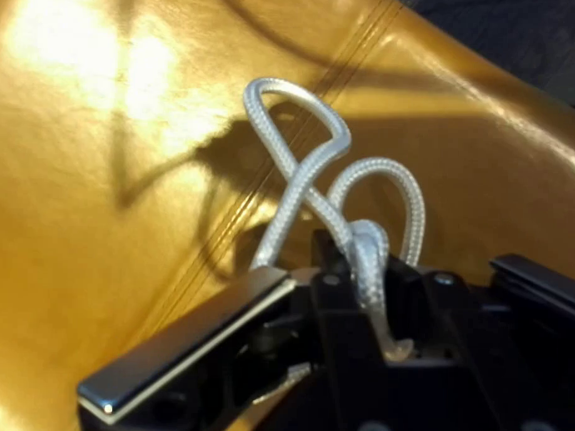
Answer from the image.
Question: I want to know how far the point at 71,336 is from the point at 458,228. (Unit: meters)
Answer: The direct distance between the point at 71,336 and the point at 458,228 works out to 0.242 meters.

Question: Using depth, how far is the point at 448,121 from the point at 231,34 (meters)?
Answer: The 3D distance between the point at 448,121 and the point at 231,34 comes to 0.134 meters.

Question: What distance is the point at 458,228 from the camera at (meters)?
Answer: The distance between the lens and the point at 458,228 is 0.263 meters.

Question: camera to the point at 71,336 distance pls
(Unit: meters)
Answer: The depth of the point at 71,336 is 0.282 meters.

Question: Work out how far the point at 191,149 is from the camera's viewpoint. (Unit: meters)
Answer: From the viewpoint of this photo, the point at 191,149 is 0.271 meters away.

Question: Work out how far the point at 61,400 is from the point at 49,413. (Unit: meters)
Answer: From the point at 61,400 to the point at 49,413 it is 0.011 meters.

